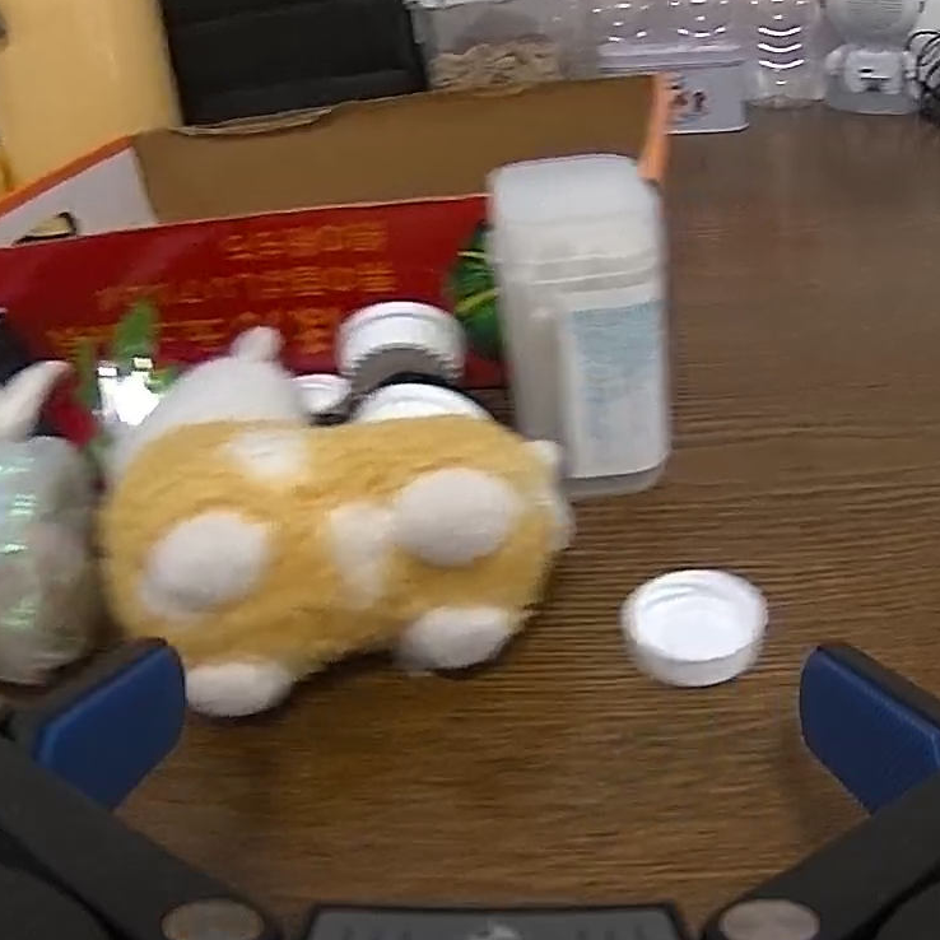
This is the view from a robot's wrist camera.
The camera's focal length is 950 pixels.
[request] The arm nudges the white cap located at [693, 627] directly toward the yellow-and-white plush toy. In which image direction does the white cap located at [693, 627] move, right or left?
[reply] Left
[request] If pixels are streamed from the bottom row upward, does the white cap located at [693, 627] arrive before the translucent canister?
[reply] Yes
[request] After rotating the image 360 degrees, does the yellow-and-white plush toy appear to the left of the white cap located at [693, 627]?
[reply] Yes
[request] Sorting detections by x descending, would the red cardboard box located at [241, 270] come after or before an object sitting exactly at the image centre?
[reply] After
